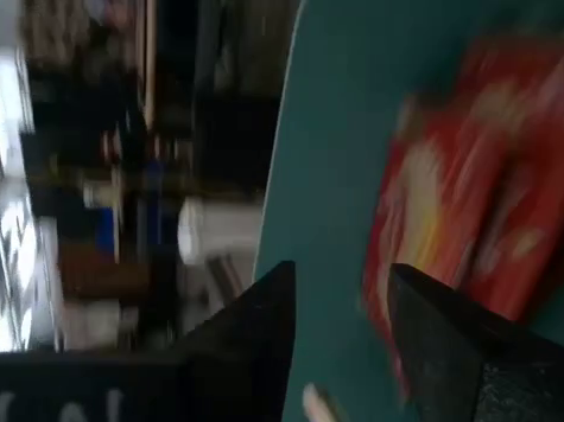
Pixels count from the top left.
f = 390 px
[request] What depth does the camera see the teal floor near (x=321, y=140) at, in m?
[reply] Depth: 0.252 meters.
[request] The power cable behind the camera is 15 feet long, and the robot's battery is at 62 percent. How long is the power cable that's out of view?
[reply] 15 feet
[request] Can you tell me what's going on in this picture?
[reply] It's a dark, blurry view past black gripper fingers toward a flat surface with shiny packets on it, with a cluttered area off to the left.
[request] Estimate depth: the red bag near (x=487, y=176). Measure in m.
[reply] Close to 0.181 meters.
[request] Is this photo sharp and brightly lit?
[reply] No, it's dark and blurry.
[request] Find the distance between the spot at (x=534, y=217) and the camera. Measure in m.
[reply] It's 0.164 meters away.
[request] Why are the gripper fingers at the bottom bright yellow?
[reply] They aren't yellow; the gripper fingers are black.
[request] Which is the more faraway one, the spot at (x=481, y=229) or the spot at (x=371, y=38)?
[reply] It would be the spot at (x=371, y=38).
